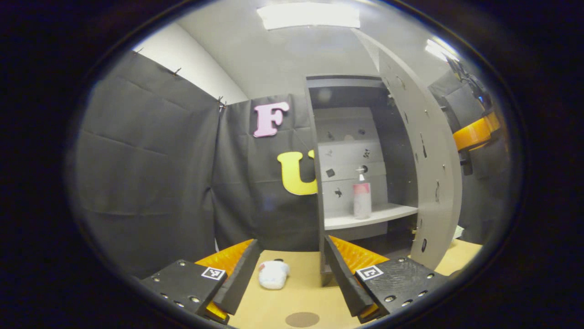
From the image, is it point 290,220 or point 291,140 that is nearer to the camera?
point 290,220

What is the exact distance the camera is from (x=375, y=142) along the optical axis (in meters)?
0.717

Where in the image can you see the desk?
[296, 296]

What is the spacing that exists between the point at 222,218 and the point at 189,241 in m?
0.349

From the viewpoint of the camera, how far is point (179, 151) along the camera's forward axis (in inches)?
28.98

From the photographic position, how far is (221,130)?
1.102 meters

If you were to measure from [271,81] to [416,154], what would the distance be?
2.705m

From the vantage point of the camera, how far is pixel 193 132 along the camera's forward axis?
863mm

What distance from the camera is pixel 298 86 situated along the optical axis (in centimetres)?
241.9

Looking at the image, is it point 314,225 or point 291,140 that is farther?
point 291,140

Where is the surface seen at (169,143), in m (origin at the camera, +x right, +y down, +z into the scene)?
(-0.753, -0.164, 0.657)

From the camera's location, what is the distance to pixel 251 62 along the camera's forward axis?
1715 millimetres

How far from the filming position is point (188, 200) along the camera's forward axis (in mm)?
746

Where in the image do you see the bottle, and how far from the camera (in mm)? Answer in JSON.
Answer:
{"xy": [362, 199], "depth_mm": 450}

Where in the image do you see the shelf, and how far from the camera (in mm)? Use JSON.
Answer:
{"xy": [369, 216], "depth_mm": 450}

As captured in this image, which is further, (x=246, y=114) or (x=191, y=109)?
(x=246, y=114)

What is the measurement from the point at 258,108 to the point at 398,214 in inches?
49.40

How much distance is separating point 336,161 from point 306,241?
0.618 m

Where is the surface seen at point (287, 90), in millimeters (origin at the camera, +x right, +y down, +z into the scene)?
(-77, -1738, 2558)

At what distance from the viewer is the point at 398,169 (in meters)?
0.536
